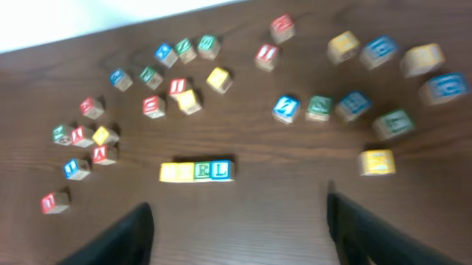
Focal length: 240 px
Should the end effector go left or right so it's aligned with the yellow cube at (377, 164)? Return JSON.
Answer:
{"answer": "right"}
